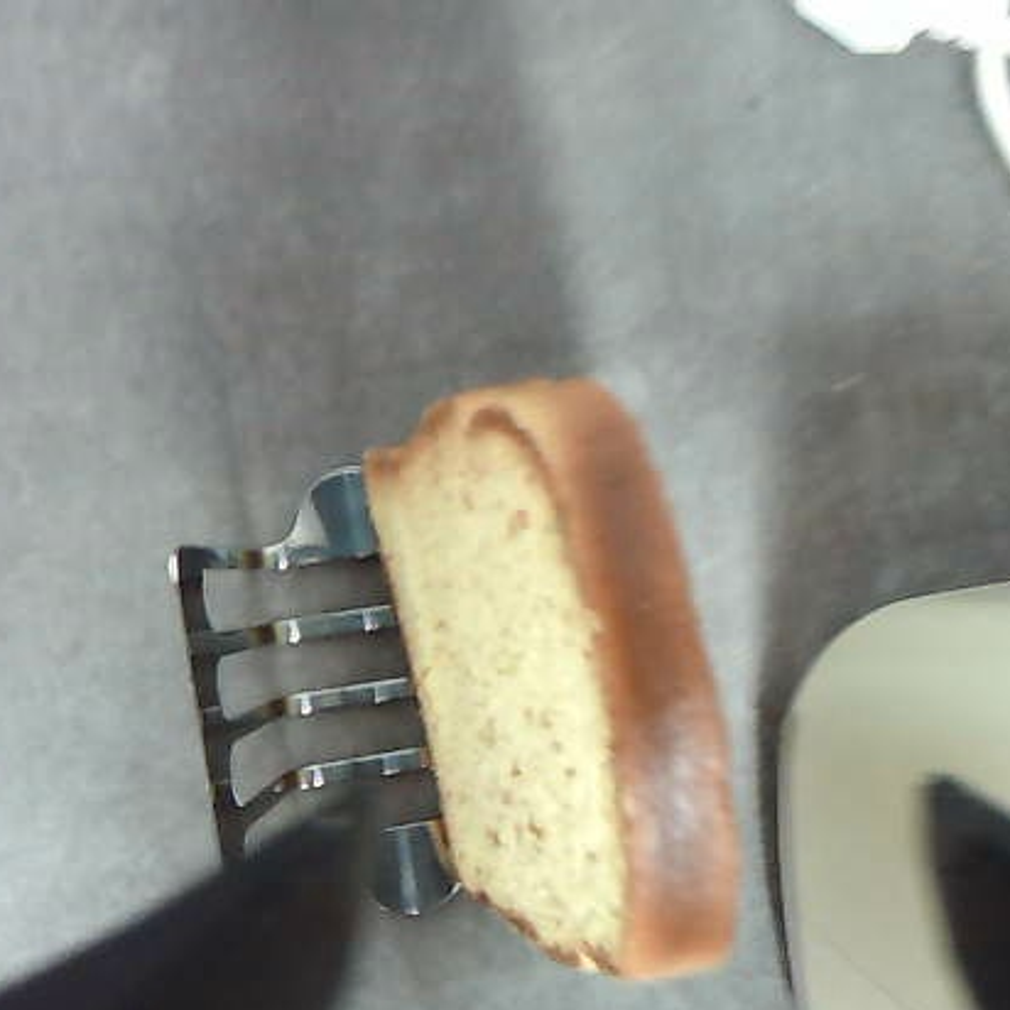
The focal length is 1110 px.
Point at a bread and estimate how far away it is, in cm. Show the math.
Location: (567, 697)
Edge pixels: (495, 388), (629, 976)
Size in pixels = √((629 - 495)² + (976 - 388)²) = 603 px
True size ≈ 9.8 cm
Depth = focal length · true size / size in pixels = 1110 · 9.8 / 603 = 18.0 cm
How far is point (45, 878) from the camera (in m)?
0.280
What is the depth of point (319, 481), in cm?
29.4
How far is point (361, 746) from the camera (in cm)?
29.4
